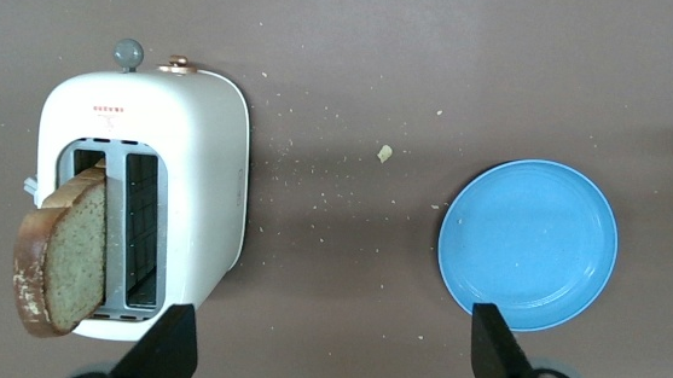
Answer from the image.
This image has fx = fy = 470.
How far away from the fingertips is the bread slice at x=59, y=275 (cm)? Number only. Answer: 25.5
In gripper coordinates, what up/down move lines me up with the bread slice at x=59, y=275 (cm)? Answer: 4.7 down
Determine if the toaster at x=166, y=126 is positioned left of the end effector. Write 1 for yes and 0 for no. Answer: 1
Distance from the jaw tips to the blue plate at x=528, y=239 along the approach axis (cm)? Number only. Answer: 35.9
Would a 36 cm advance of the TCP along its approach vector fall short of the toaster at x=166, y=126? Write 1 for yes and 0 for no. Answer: 0
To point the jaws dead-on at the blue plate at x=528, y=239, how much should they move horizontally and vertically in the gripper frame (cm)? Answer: 19.5 right, 8.6 down
